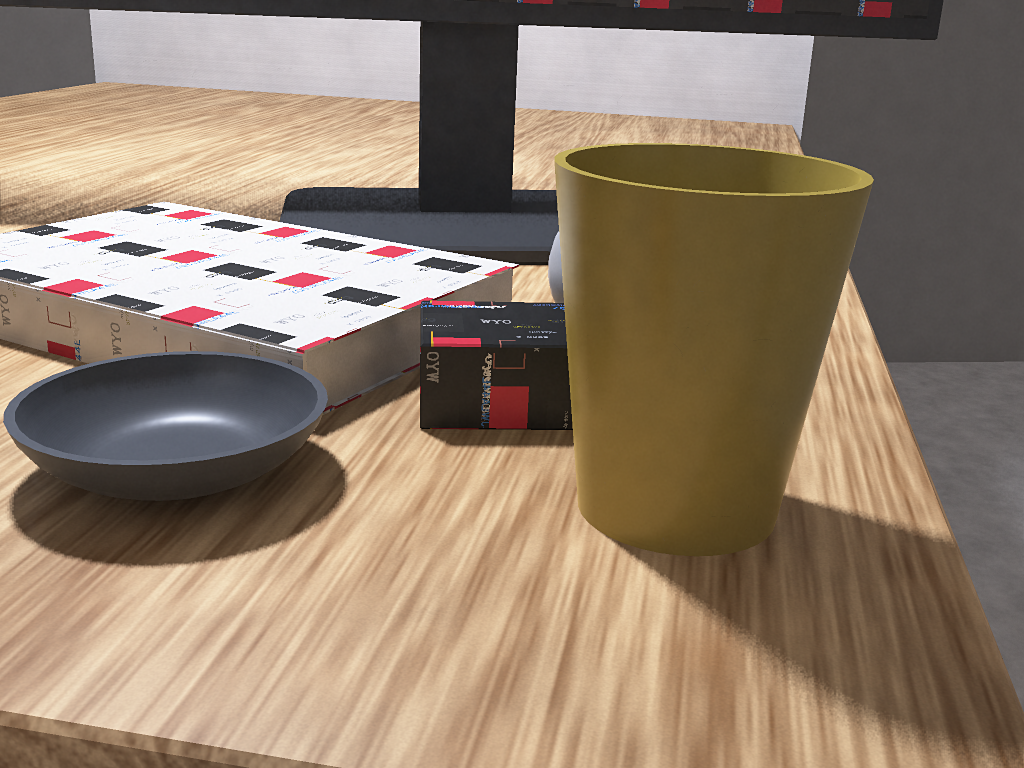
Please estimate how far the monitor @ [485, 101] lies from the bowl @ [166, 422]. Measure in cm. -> The 3D distance between the monitor @ [485, 101] and the bowl @ [166, 422] comes to 35.2cm.
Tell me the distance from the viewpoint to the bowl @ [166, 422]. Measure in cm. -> The bowl @ [166, 422] has a depth from the camera of 35.6cm.
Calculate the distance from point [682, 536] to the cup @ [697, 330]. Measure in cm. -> distance from point [682, 536] to the cup @ [697, 330] is roughly 6.0cm
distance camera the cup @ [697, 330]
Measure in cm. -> The image puts the cup @ [697, 330] at a depth of 26.6cm.
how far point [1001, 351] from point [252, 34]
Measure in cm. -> The distance of point [1001, 351] from point [252, 34] is about 234.4cm.
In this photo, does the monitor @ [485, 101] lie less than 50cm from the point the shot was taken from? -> No
